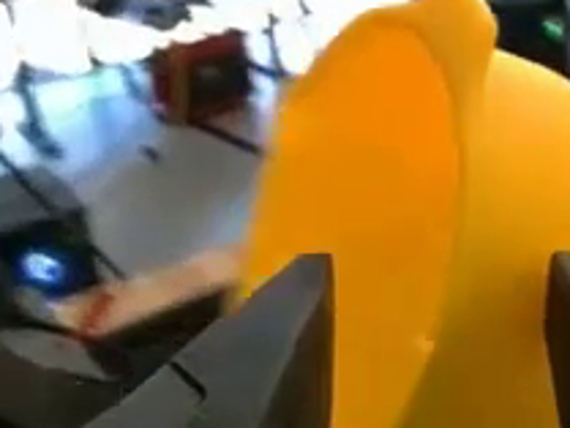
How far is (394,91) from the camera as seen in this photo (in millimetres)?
162

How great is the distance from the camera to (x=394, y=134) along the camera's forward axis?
6.45 inches

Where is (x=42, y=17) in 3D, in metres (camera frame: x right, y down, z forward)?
(-1.082, -0.889, 4.111)

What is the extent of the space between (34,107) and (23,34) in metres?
0.338

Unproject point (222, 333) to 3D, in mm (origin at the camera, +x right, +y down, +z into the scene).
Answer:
(-6, 11, 85)

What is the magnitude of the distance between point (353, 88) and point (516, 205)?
0.057 meters

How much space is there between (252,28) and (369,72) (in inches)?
172.09

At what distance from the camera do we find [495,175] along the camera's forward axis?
120 millimetres

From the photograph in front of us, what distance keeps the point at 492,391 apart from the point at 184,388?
63 mm

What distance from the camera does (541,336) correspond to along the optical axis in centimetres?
12.3

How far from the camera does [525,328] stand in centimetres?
12.2

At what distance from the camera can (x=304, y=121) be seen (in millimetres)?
178

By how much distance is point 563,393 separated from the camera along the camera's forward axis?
98mm

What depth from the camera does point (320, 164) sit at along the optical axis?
175mm

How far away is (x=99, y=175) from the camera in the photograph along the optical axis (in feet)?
13.241

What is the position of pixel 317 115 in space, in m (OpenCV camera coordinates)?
(0.007, -0.019, 0.176)
